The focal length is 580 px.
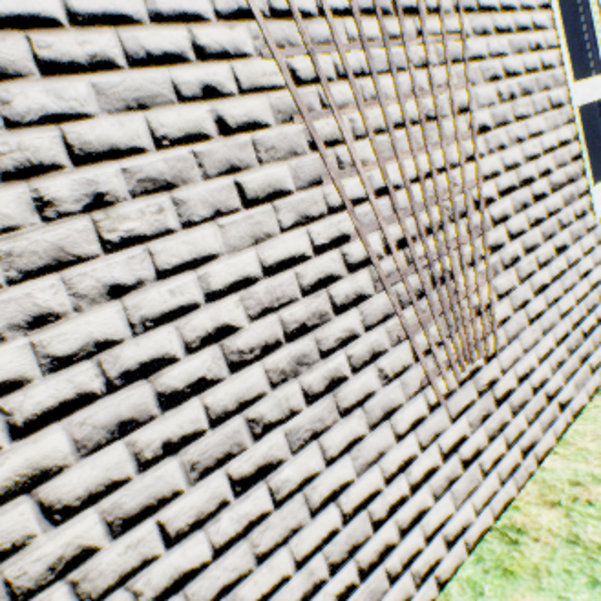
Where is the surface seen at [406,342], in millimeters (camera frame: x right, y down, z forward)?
(426, 173, 2417)

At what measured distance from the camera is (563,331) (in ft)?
11.5

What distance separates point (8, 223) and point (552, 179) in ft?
10.3

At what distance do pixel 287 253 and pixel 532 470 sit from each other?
77.5 inches

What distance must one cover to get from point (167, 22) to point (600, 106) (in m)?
4.02

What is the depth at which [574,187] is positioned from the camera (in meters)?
3.76

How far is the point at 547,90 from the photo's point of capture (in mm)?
3576

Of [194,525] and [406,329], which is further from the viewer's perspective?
[406,329]

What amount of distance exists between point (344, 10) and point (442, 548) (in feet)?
7.31

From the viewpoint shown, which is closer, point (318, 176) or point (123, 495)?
point (123, 495)

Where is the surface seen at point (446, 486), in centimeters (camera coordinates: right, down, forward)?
(62, 80, 254)

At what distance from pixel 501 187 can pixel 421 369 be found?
47.1 inches

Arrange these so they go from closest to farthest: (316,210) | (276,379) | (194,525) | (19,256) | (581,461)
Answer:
(19,256)
(194,525)
(276,379)
(316,210)
(581,461)

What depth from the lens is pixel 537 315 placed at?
3273mm

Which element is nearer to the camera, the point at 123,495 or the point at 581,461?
the point at 123,495

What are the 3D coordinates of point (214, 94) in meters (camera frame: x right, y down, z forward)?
(-0.27, -0.64, 1.81)

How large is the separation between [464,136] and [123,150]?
182 cm

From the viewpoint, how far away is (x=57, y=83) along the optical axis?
1.46 meters

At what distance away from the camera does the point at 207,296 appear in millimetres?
1740

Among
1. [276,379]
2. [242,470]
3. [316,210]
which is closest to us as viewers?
[242,470]

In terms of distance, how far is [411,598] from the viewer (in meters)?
2.32

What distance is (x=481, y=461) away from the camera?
9.04 ft

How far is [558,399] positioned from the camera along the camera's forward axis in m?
3.37
